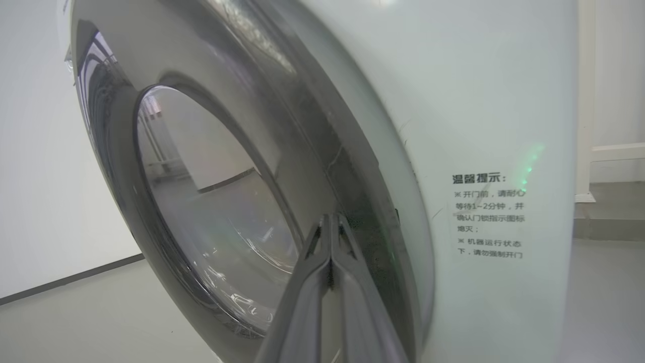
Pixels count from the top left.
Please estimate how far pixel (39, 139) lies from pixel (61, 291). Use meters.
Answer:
~0.941 meters
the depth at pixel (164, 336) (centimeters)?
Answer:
~90.6 centimeters
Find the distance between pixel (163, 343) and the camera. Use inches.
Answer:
~34.1 inches
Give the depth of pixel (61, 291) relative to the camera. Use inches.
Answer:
~57.1 inches
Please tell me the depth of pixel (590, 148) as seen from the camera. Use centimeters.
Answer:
~78.4 centimeters
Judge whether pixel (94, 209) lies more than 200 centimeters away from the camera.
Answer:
nope
